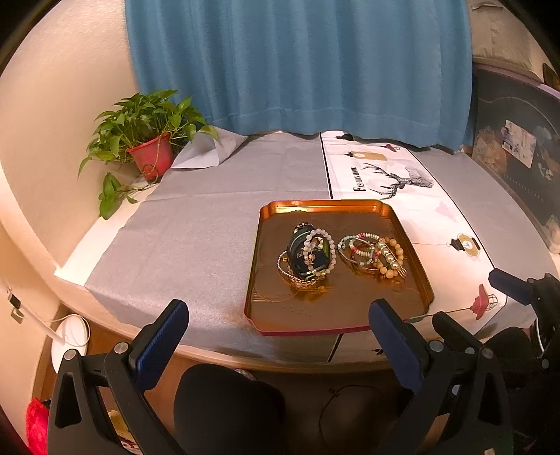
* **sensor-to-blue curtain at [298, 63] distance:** 529 mm
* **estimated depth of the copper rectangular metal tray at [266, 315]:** 268 mm
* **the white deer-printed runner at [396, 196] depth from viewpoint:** 432 mm
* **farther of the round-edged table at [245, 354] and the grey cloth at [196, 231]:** the grey cloth
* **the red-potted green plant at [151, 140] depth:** 506 mm
